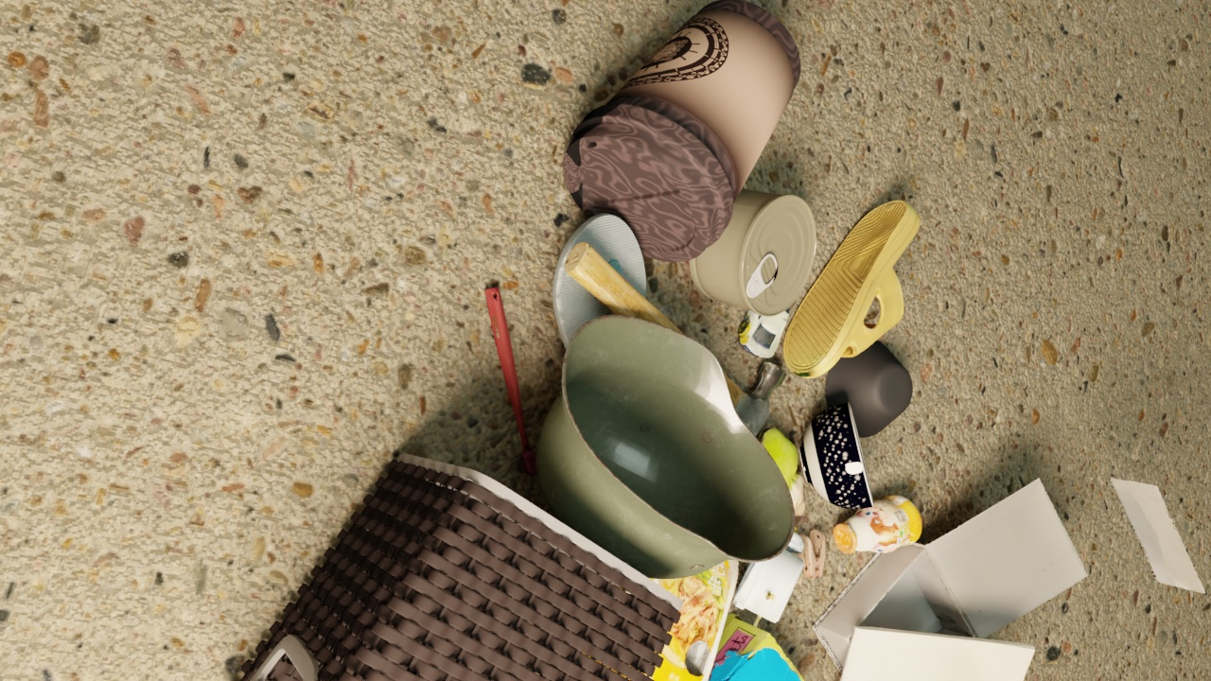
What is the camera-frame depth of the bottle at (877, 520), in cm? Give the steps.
Opposite edges: (835, 544), (919, 511)
Actual span across the view ≈ 10.9 cm
Apparent span = √((919 − 835)² + (544 − 511)²) = 90 px
Focal length ≈ 870 px
Depth = focal length × actual span / apparent span = 870 × 10.9 / 90 = 105.4 cm
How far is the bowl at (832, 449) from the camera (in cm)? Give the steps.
Opposite edges: (828, 407), (850, 510)
Actual span across the view ≈ 12.0 cm
Apparent span = √((850 − 828)² + (510 − 407)²) = 105 px
Depth = focal length × actual span / apparent span = 870 × 12.0 / 105 = 99.4 cm
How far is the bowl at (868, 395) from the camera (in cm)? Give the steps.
Opposite edges: (829, 406), (891, 351)
Actual span across the view ≈ 10.0 cm
Apparent span = √((891 − 829)² + (406 − 351)²) = 83 px
Depth = focal length × actual span / apparent span = 870 × 10.0 / 83 = 104.8 cm
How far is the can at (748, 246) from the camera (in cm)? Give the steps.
Opposite edges: (689, 261), (813, 261)
Actual span across the view ≈ 13.2 cm
Apparent span = 813 − 689 = 124 px
Depth = focal length × actual span / apparent span = 870 × 13.2 / 124 = 92.6 cm
